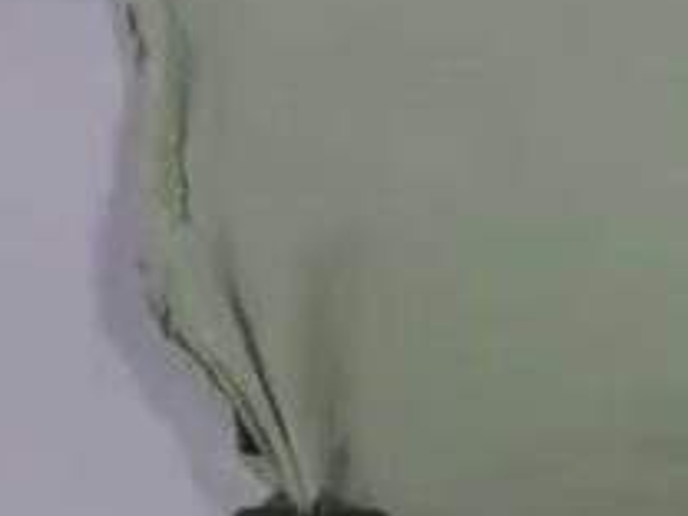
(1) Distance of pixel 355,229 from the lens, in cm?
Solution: About 32.5 cm.
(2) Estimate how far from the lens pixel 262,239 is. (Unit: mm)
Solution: About 316 mm.
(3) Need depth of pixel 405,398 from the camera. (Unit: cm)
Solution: About 26.4 cm.
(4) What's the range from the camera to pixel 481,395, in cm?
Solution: About 26.8 cm.
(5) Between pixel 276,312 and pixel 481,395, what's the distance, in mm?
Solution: About 57 mm.
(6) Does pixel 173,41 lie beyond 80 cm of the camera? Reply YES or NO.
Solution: NO.
